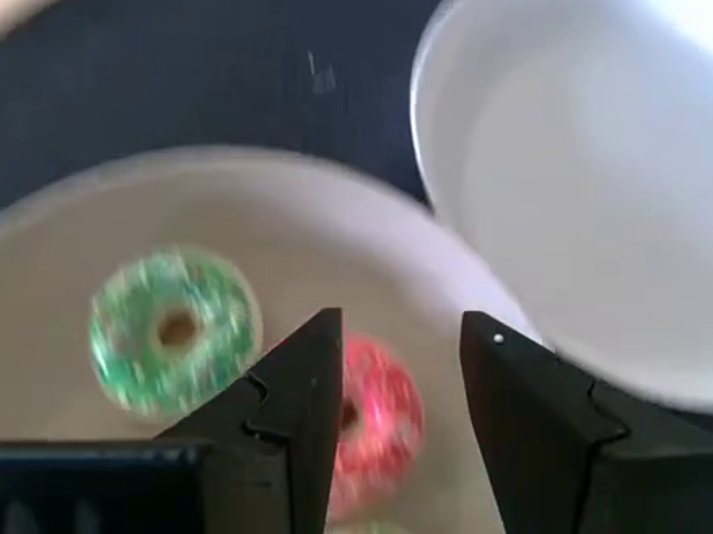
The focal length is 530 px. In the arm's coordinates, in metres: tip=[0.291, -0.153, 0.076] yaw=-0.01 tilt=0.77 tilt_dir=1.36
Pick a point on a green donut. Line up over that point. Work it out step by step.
Green donut: at (173, 326)
Spot straight below the gripper: (364, 378)
Gap right in the image ~ -0.057 m
Gap up in the image ~ 0.014 m
Image right, in the arm's axes = (cos(yaw), sin(yaw)) = (cos(-0.01), sin(-0.01)) = (1.000, -0.010)
Image up, in the arm's axes = (-sin(yaw), cos(yaw)) = (0.010, 1.000)
Move = gap right * image right + gap up * image up = -0.057 * (1.000, -0.010) + 0.014 * (0.010, 1.000) = (-0.057, 0.015) m
Target = tip + move = (0.291, -0.153) + (-0.057, 0.015) = (0.234, -0.138) m
Distance to move = sqrt((-0.057)**2 + 0.015**2) = 0.059 m
Lined up before moving (within 0.02 m)? 0.059 >= 0.02, so no
